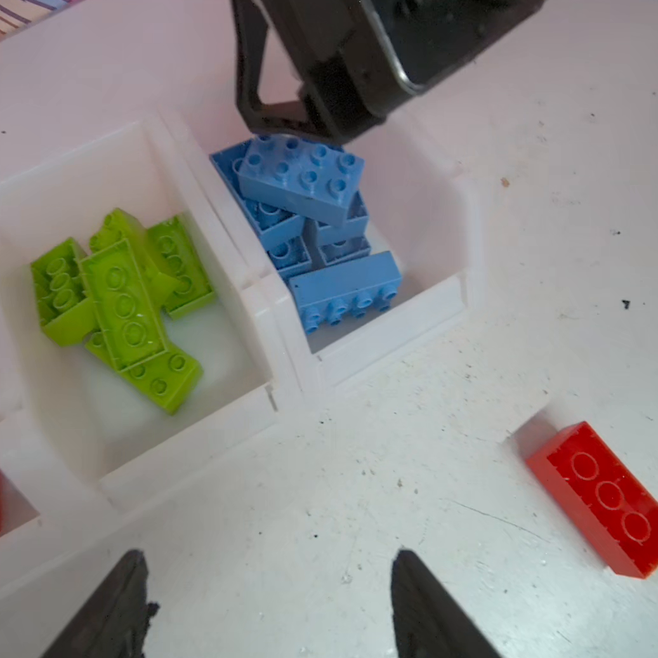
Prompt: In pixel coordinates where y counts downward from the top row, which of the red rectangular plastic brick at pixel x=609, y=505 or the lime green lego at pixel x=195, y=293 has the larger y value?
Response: The red rectangular plastic brick.

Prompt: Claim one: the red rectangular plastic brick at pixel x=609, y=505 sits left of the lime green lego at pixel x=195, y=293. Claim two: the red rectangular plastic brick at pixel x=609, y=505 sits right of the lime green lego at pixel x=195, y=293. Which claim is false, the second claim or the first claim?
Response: The first claim.

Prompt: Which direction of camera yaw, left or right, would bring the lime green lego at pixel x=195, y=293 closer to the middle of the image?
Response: Left.

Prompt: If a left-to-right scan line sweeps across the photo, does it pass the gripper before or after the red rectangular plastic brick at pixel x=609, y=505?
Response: Before.

